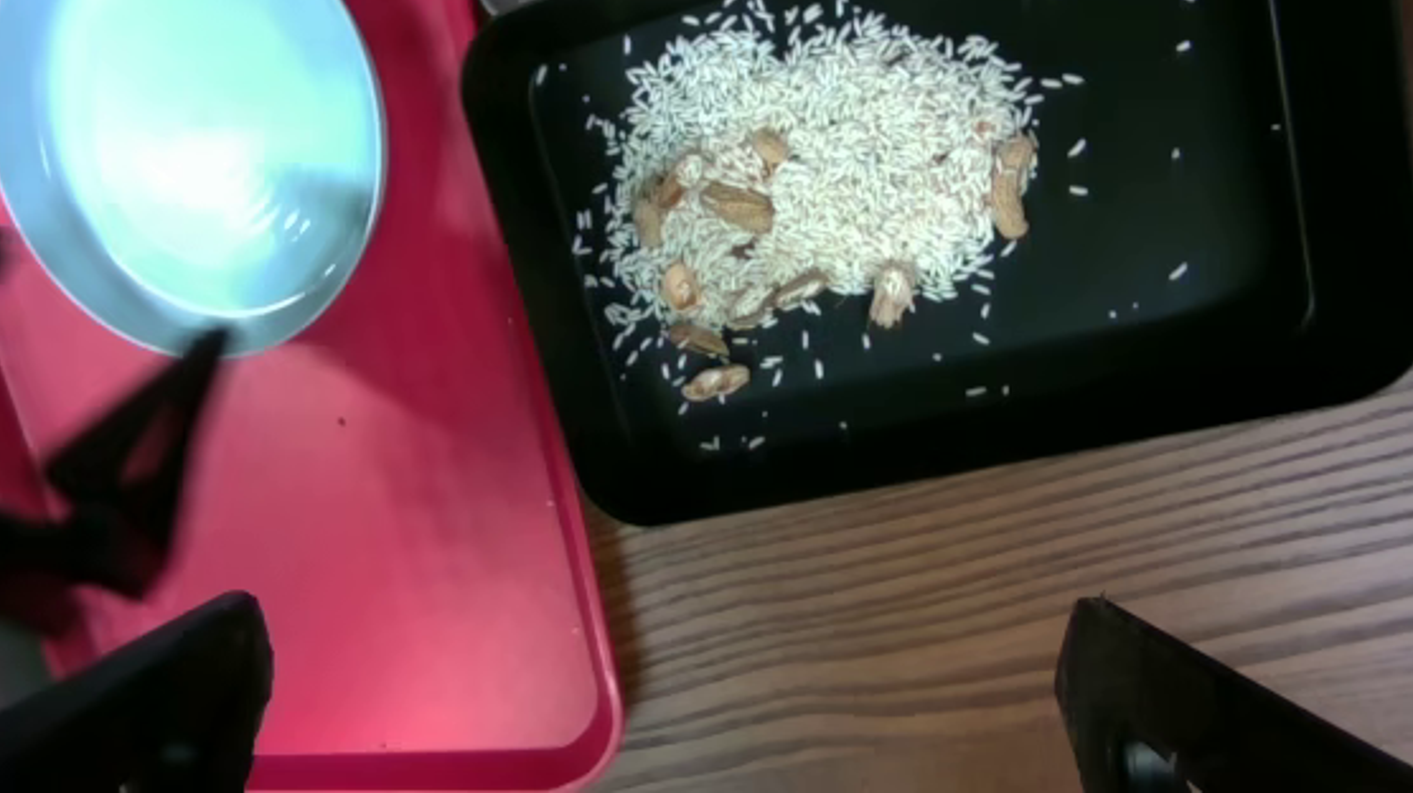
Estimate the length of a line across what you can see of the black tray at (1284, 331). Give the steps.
Actual size ≈ 27.3 cm
Edges: (513, 249), (1400, 88)
Size in the image = √((1400 − 513)² + (249 − 88)²) = 901 px
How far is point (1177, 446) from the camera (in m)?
0.296
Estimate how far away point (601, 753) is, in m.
0.361
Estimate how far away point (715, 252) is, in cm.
30.9
